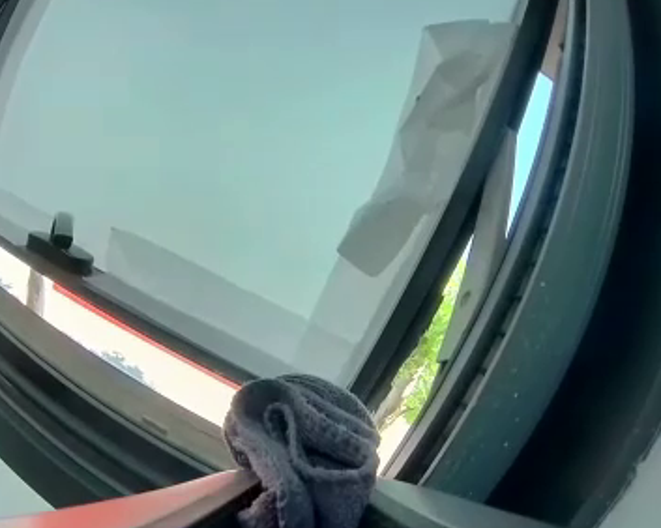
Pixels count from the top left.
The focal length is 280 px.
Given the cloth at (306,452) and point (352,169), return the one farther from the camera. The farther one is point (352,169).
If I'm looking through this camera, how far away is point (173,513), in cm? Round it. About 5 cm from the camera.
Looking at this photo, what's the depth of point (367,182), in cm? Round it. Somewhere near 27 cm.
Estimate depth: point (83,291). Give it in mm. Estimated at 250 mm.
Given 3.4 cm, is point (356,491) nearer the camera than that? No.
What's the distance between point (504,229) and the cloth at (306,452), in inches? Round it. ~7 in
